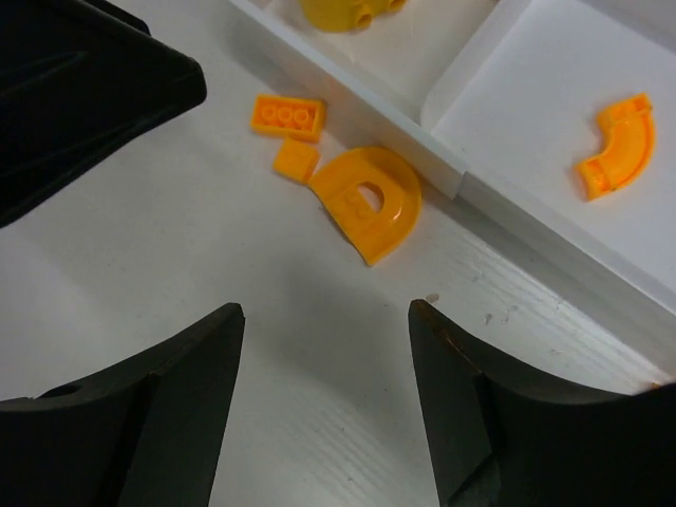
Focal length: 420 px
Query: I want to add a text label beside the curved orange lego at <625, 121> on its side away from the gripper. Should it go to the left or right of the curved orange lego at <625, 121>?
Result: right
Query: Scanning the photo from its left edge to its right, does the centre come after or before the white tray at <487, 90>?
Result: before
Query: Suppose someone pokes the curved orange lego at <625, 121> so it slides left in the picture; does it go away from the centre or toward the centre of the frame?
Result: toward the centre
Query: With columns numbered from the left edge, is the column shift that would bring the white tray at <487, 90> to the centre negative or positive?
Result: negative
